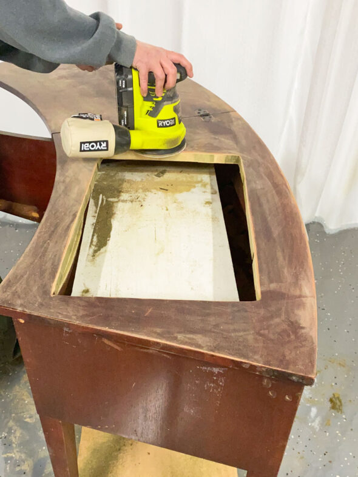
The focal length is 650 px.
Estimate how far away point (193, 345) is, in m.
1.043
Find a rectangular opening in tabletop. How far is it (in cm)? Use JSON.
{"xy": [161, 233], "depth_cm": 135.6}
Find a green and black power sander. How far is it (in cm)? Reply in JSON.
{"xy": [133, 121], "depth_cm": 140.2}
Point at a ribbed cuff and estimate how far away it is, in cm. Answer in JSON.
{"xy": [123, 49], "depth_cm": 128.2}
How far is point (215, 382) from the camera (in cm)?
108.0
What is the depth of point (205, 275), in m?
1.272
